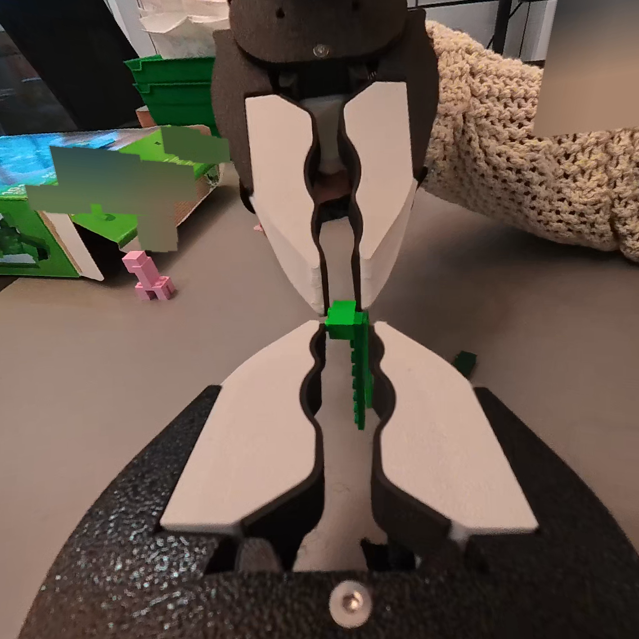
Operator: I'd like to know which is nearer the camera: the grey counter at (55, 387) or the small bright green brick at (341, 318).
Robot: The small bright green brick is closest.
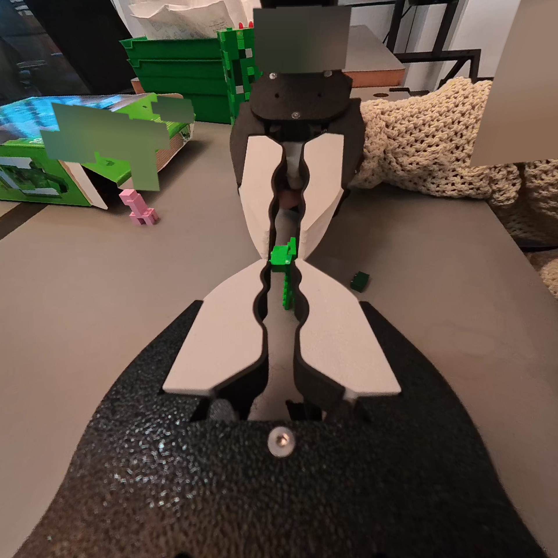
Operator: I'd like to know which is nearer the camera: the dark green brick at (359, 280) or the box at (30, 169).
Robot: The dark green brick is closest.
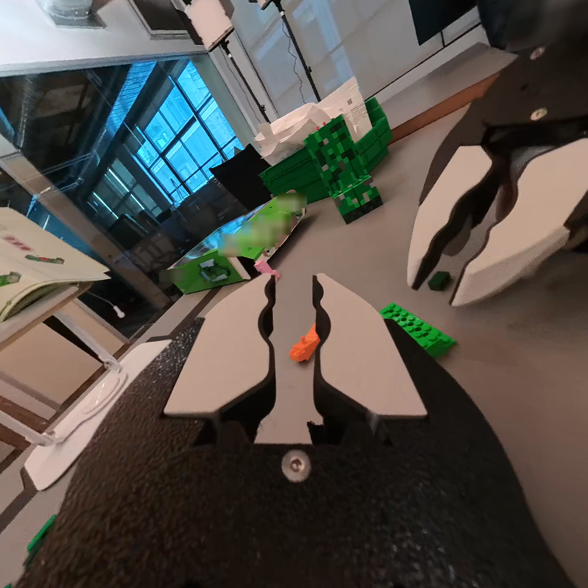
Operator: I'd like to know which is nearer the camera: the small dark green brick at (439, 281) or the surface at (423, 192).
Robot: The surface at (423, 192) is closest.
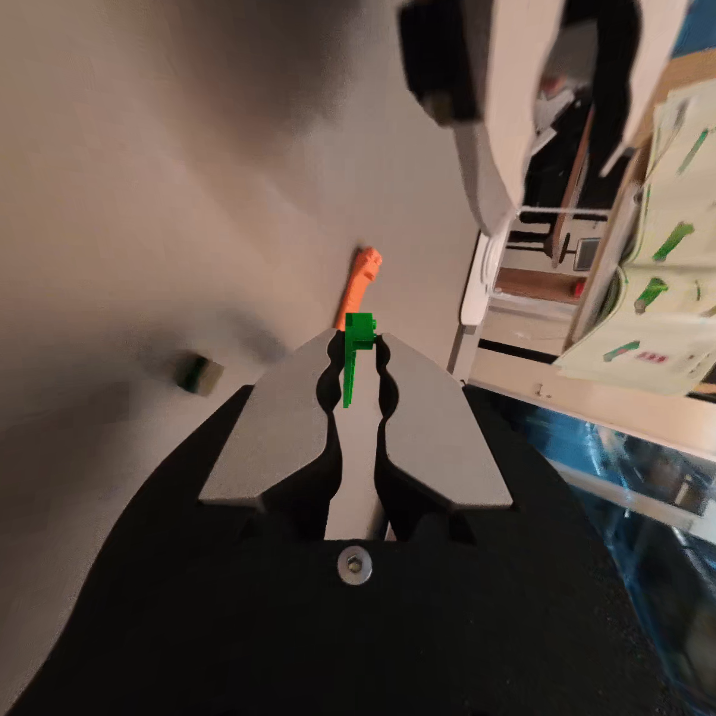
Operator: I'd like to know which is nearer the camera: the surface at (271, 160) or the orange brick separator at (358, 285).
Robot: The surface at (271, 160) is closest.
